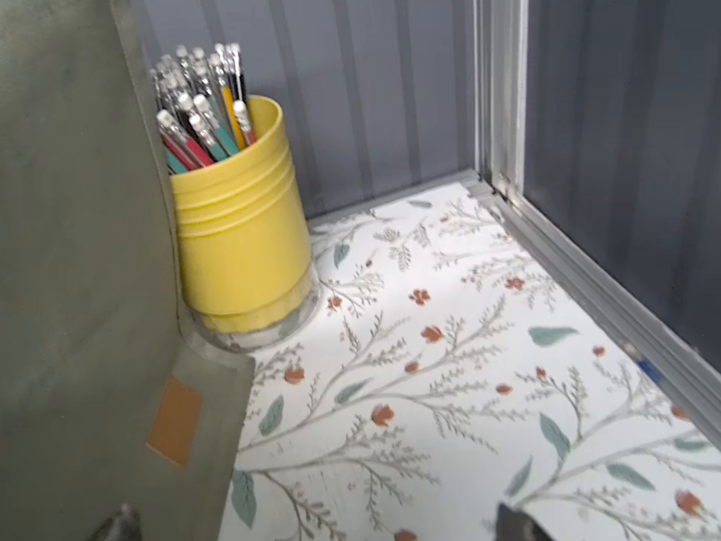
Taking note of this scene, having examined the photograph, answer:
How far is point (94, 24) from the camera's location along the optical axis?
20.7 cm

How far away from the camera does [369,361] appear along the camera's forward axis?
14.60 inches

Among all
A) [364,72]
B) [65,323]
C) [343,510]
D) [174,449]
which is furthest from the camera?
[364,72]

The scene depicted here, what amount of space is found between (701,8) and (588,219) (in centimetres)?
19.4

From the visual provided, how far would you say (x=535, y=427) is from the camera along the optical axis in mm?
316

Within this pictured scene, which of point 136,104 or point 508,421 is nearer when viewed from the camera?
point 136,104

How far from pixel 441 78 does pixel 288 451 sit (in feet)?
1.197

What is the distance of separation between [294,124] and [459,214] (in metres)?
0.181

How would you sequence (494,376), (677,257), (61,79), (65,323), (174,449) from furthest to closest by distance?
1. (677,257)
2. (494,376)
3. (174,449)
4. (65,323)
5. (61,79)

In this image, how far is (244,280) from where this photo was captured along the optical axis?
1.178 feet

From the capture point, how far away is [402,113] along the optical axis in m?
0.516

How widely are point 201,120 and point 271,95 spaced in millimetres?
203

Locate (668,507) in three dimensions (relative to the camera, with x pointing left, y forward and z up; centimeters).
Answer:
(-15.7, 27.4, -11.3)

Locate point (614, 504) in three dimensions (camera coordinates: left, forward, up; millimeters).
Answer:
(-132, 278, -114)

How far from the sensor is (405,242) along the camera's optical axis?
0.470m

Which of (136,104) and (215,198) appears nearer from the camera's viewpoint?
(136,104)

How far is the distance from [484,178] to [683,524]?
369mm

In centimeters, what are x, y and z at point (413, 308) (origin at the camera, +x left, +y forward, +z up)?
(-4.0, 40.5, -2.7)

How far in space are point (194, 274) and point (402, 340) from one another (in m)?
0.159

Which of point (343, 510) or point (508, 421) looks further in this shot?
point (508, 421)

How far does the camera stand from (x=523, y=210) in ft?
1.680

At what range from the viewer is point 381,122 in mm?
515

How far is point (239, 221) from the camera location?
0.330m
